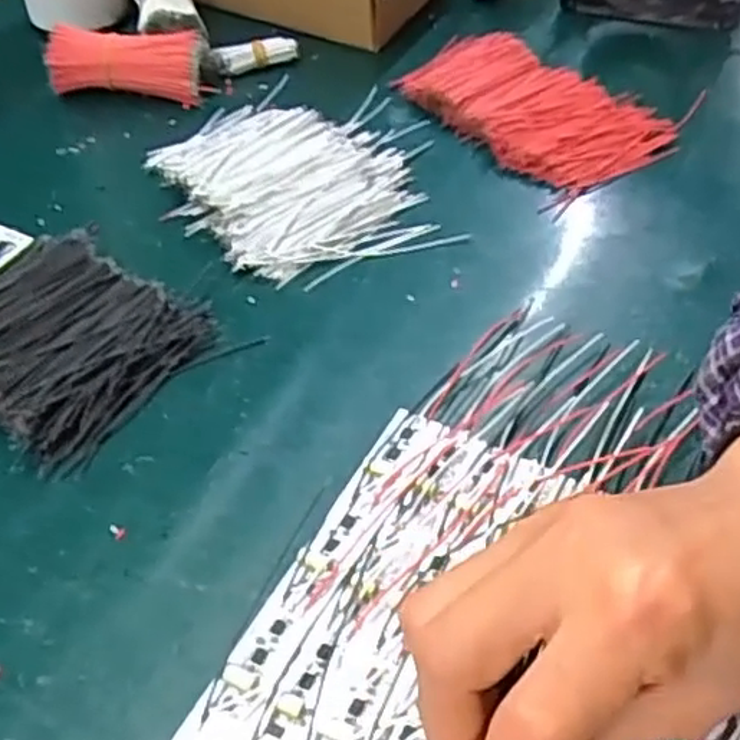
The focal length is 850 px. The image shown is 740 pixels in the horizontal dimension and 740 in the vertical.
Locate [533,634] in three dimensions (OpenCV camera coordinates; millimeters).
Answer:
(41, 65, 208)

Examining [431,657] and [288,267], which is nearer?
[431,657]

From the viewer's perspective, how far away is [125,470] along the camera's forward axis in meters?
0.334

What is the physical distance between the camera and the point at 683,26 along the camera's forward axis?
1.864ft

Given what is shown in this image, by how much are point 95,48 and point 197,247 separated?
0.554 ft

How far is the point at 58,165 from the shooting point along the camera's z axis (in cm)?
48.1

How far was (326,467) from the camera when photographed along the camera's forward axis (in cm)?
33.4

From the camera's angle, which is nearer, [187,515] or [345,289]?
[187,515]

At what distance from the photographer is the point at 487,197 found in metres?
0.449

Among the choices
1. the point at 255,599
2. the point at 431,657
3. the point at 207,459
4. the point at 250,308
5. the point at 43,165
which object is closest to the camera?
the point at 431,657

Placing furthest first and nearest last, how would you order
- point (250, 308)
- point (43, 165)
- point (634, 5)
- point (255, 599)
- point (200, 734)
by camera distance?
point (634, 5)
point (43, 165)
point (250, 308)
point (255, 599)
point (200, 734)

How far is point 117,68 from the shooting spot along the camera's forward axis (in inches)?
20.09

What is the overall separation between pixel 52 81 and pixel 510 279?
31.0cm

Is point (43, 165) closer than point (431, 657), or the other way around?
point (431, 657)

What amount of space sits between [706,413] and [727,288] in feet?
0.383

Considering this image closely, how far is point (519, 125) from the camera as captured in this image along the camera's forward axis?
0.474 m

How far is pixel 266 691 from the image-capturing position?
0.871ft

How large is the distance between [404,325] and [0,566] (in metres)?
0.190

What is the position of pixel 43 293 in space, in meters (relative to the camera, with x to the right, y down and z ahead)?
(-0.142, -0.033, 0.381)

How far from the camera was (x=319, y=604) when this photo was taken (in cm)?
28.6

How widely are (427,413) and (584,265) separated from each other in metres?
0.120

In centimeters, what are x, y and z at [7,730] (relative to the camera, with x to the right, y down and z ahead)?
(-11.0, 11.0, 26.3)

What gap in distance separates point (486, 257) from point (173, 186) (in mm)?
169
